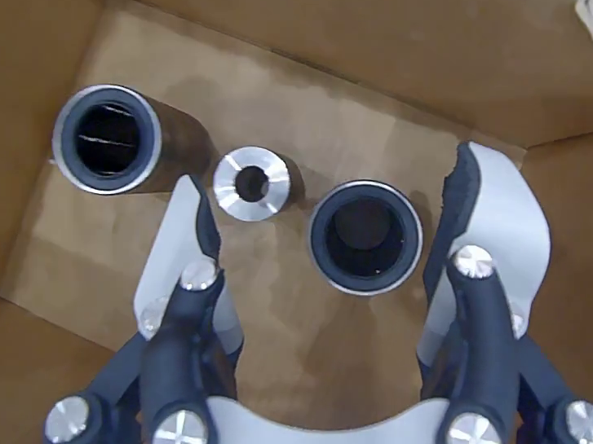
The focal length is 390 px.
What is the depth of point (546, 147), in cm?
21.5
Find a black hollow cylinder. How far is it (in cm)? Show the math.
Location: (117, 140)
Edge pixels: (131, 90), (131, 192)
Apparent span = 192 − 90 = 102 px
Actual span ≈ 4.7 cm
Depth = focal length × actual span ÷ apparent span = 390 × 4.7 ÷ 102 = 18.0 cm
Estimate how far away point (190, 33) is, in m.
0.246
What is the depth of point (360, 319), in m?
0.238
